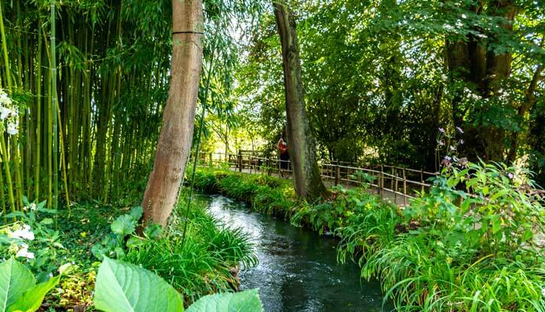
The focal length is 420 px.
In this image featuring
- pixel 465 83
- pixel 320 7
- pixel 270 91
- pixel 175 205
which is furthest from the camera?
pixel 270 91

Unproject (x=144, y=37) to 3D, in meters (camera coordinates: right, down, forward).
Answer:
(-1.09, -1.01, 3.55)

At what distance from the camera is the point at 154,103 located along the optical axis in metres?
4.09

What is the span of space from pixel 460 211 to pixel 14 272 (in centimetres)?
334

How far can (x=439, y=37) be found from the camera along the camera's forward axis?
251 inches

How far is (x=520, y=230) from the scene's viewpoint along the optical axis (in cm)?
297

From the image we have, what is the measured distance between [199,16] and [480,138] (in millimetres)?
5377

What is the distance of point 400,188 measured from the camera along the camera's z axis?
309 inches

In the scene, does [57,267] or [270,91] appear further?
[270,91]

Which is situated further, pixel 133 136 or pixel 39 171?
pixel 133 136

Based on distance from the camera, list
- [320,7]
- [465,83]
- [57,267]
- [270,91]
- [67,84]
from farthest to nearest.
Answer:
1. [270,91]
2. [320,7]
3. [465,83]
4. [67,84]
5. [57,267]

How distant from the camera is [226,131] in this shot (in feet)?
34.2

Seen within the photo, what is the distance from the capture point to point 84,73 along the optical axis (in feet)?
12.7

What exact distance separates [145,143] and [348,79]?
13.3 feet

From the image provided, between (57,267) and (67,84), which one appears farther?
(67,84)

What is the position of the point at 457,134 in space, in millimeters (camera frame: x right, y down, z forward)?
(3061, -351, 6869)

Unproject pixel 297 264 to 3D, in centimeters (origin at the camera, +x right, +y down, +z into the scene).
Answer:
(25, 111, 428)

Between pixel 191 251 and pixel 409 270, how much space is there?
1826 mm

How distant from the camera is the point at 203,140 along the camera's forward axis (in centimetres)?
480

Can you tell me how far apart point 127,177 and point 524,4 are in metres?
5.03

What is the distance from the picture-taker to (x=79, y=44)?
388cm

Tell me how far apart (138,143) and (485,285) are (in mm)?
3283

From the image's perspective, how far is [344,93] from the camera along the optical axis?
315 inches
